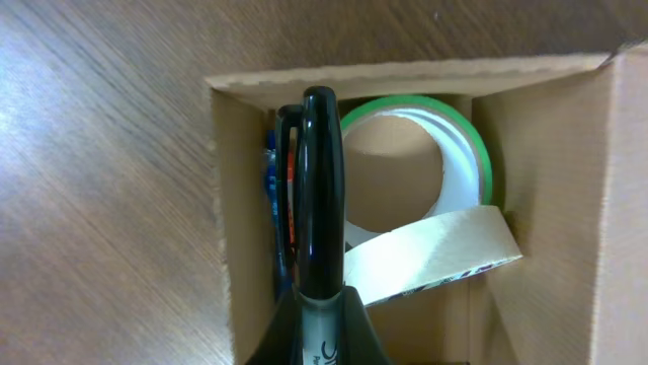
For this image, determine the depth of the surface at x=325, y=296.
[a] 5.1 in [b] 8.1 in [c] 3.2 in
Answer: c
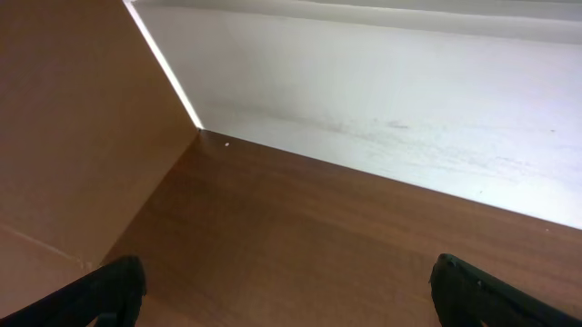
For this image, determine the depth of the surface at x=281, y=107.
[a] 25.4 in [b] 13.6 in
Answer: a
